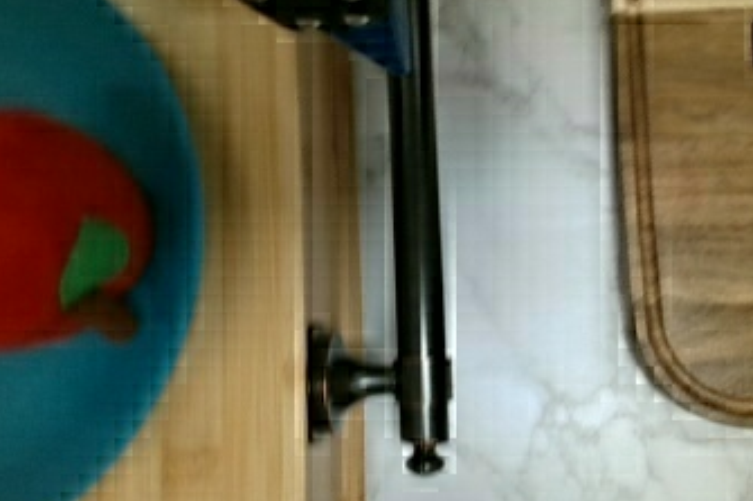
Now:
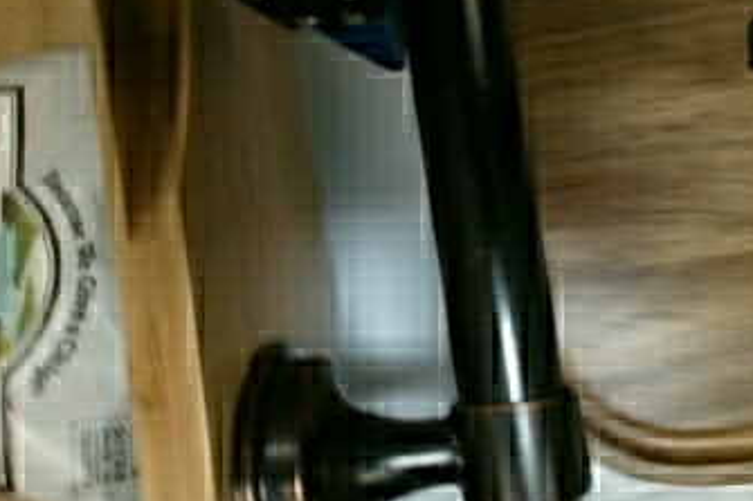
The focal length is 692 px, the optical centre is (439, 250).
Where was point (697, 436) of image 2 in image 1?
[743, 402]
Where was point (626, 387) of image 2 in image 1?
[705, 370]
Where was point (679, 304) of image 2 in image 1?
[739, 327]
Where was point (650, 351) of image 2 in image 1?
[720, 351]
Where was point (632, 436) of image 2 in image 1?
[706, 399]
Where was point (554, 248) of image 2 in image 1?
[670, 288]
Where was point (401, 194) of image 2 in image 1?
[577, 248]
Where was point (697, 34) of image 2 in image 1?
out of view
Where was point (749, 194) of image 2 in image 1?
out of view
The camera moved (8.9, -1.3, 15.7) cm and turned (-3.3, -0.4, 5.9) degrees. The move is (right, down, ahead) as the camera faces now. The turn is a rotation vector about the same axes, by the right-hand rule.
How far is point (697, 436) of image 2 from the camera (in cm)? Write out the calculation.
Same point in image 1: (743, 402)
Lens distortion: small
With the camera's turn undone = (743, 402) rotated by (3.3, 0.4, -5.9) degrees = (758, 329)
Disparity in y = 329 − 436 = -107 px
Pixels from centre = 329 − 250 = 79 px
Depth = (focal length × move down − pixels from centre × move ahead) ÷ disparity = (692 × (-1.3) − 79 × 15.7) ÷ (-107) = (-899.6 − 1240.3) ÷ (-107) = -2139.9 ÷ (-107) = 20.0 cm
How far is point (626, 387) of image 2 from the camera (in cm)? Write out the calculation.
Same point in image 1: (705, 370)
Lens distortion: small
With the camera's turn undone = (705, 370) rotated by (3.3, 0.4, -5.9) degrees = (717, 302)
Disparity in x = 717 − 626 = 91 px
Pixels from centre = 717 − 439 = 278 px
Depth = (focal length × move right − pixels from centre × move ahead) ÷ disparity = (692 × 8.9 − 278 × 15.7) ÷ 91 = (6158.8 − 4364.6) ÷ 91 = 1794.2 ÷ 91 = 19.7 cm
